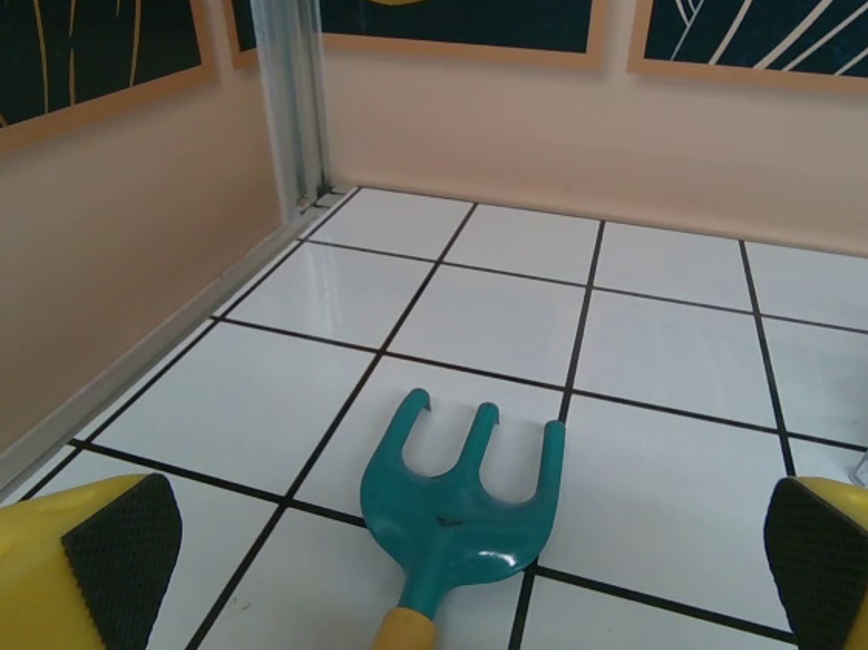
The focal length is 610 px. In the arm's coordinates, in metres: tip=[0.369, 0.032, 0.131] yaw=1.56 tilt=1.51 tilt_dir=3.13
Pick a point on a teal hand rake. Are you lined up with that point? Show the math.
Teal hand rake: at (464, 496)
Going straight down, the gripper lands: below the image
Gap right in the image ≈ 0.001 m
Gap up in the image ≈ 0.090 m
Image right, in the arm's axes = (cos(yaw), sin(yaw)) = (cos(1.56), sin(1.56)) = (0.011, 1.000)
Image up, in the arm's axes = (-sin(yaw), cos(yaw)) = (-1.000, 0.011)
Move = gap right × image right + gap up × image up = 0.001 × (0.011, 1.000) + 0.090 × (-1.000, 0.011) = (-0.090, 0.002) m
Target = tip + move = (0.369, 0.032) + (-0.090, 0.002) = (0.279, 0.034) m
Length of the move = √((-0.090)² + 0.002²) = 0.090 m
Lined up (within 0.02 m)? 0.090 ≥ 0.02, so no
